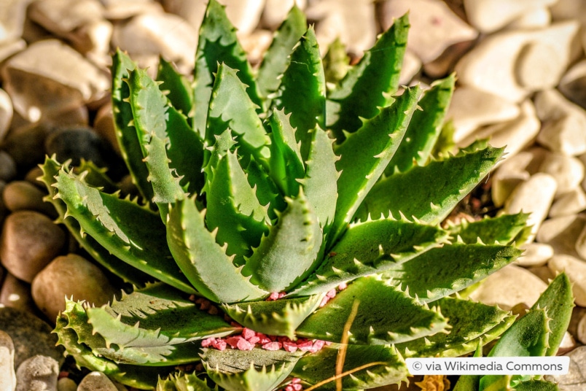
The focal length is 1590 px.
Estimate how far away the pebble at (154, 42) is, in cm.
84.3
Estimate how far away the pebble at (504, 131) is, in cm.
81.8
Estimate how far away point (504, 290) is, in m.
0.751
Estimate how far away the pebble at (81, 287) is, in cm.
73.4
